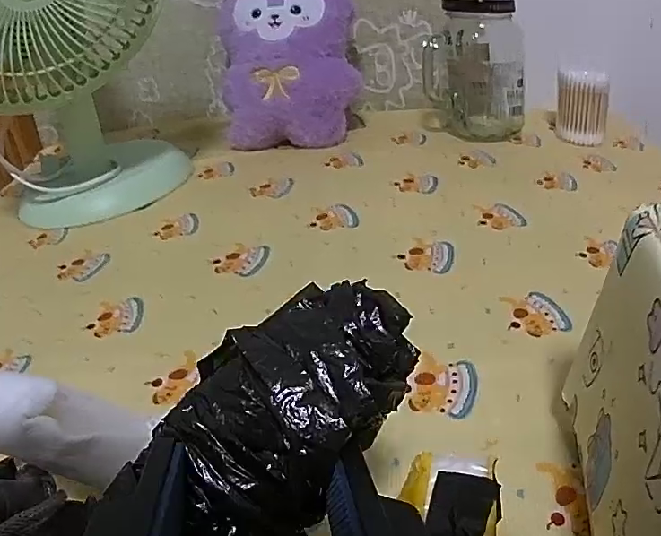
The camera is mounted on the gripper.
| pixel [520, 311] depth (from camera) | 28.7 cm |
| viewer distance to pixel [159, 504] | 9.0 cm |
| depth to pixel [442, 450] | 21.2 cm |
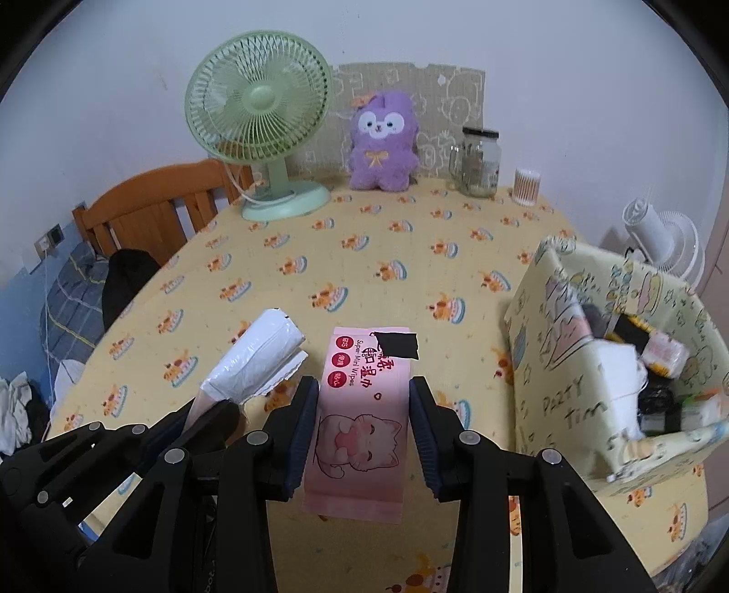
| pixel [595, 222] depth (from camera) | 56.0 cm |
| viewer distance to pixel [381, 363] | 12.8 cm |
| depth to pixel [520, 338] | 18.5 cm |
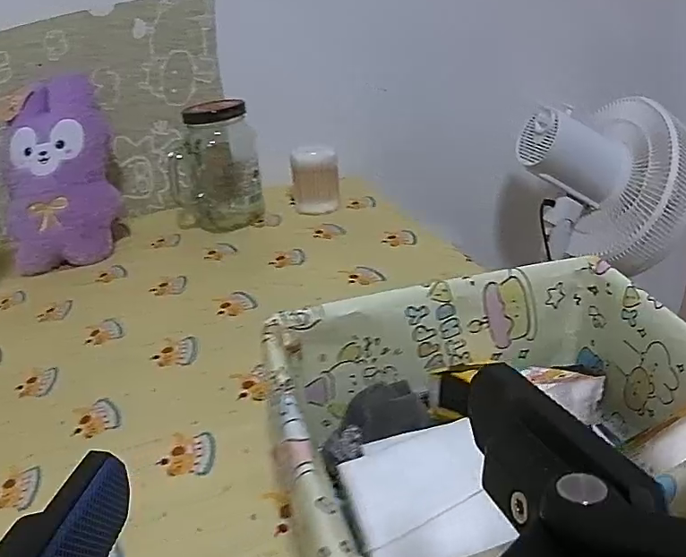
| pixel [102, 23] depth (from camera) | 58.0 cm |
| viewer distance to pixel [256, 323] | 44.8 cm |
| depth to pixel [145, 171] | 68.0 cm |
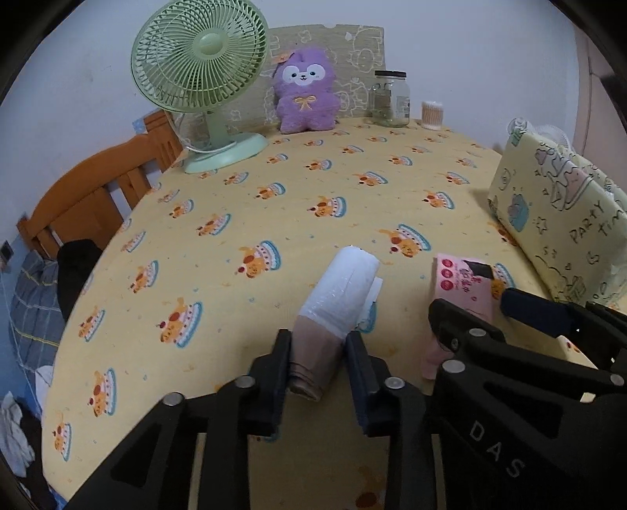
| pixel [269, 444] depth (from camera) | 9.5 cm |
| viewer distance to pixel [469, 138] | 42.6 cm |
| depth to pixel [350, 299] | 12.5 cm |
